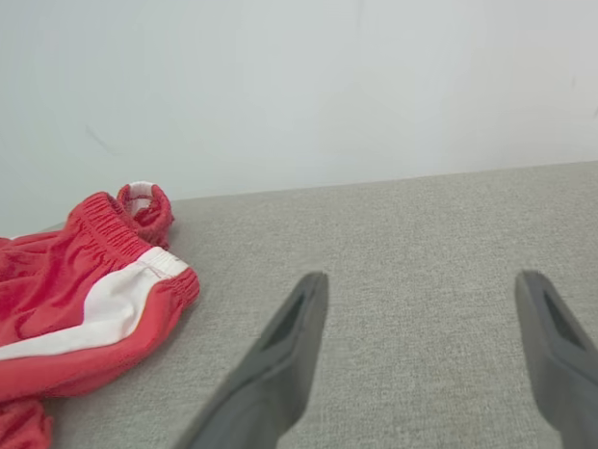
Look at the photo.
depth of point [365, 185]
roughly 0.41 m
depth of point [349, 127]
roughly 0.55 m
depth of point [366, 290]
roughly 0.26 m
depth of point [209, 283]
roughly 0.31 m
depth of point [5, 323]
roughly 0.28 m
